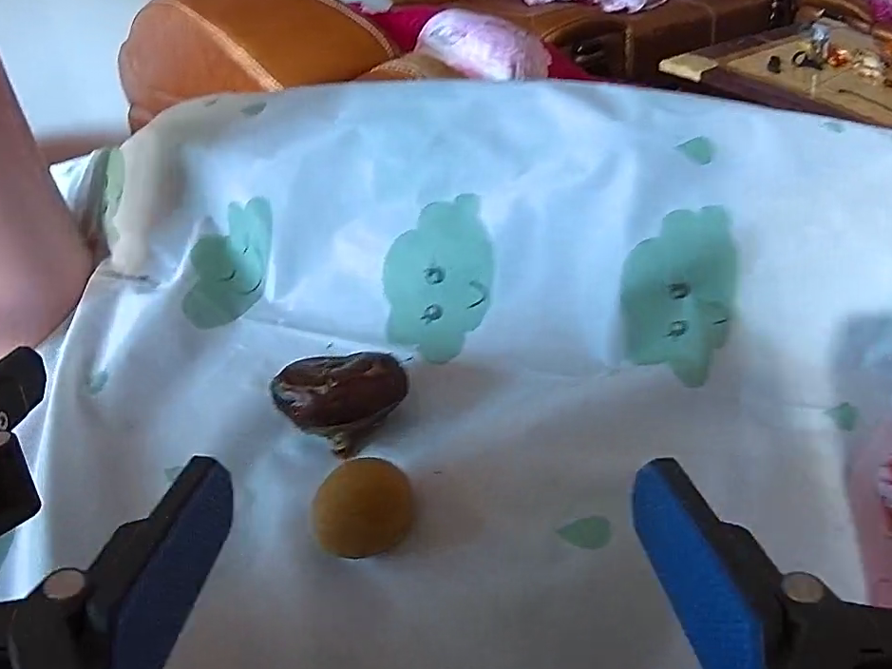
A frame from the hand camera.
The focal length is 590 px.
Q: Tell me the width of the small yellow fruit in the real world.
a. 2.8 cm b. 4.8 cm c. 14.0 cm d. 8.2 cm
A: a
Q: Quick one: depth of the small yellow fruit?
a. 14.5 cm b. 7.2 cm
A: a
